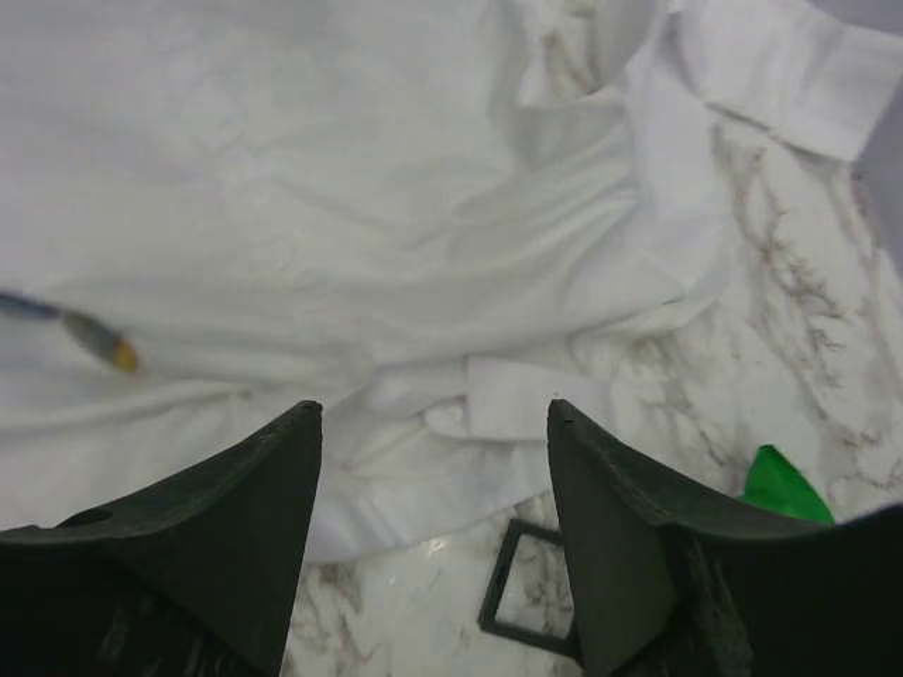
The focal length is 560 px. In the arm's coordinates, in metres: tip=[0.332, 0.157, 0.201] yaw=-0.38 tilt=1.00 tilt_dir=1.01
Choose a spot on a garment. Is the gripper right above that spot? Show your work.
Garment: pixel (405, 215)
Where the gripper would land: (359, 408)
Error right in the picture ≈ 0.028 m
Error up in the picture ≈ 0.121 m
Picture right, in the arm's axes = (cos(yaw), sin(yaw)) = (cos(-0.38), sin(-0.38)) = (0.929, -0.371)
Picture up, in the arm's axes = (-sin(yaw), cos(yaw)) = (0.371, 0.929)
Move = error right × picture right + error up × picture up = 0.028 × (0.929, -0.371) + 0.121 × (0.371, 0.929) = (0.071, 0.102) m
Target = tip + move = (0.332, 0.157) + (0.071, 0.102) = (0.403, 0.259) m
Distance to move = √(0.071² + 0.102²) = 0.124 m
Lined up (within 0.02 m)? 0.124 ≥ 0.02, so no
